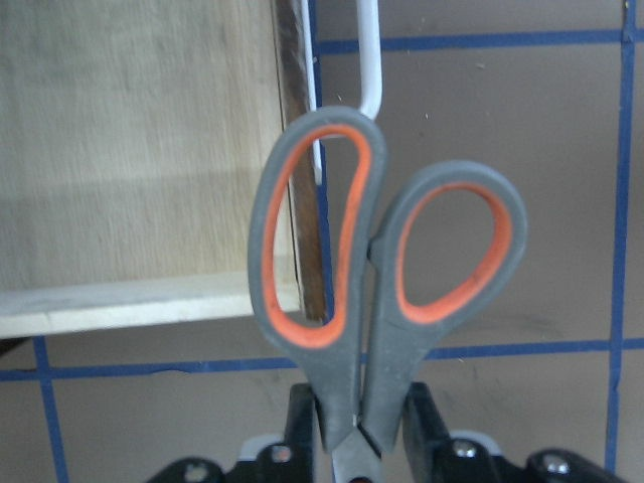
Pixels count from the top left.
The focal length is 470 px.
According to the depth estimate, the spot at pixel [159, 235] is 24 cm from the camera.
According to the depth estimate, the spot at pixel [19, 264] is 24 cm from the camera.
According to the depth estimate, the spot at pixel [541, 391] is 40 cm from the camera.
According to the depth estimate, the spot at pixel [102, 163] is 24 cm from the camera.
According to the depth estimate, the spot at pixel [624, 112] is 36 cm from the camera.
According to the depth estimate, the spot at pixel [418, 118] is 36 cm from the camera.
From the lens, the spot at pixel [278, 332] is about 14 cm away.
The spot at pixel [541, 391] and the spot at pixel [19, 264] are 39 cm apart.
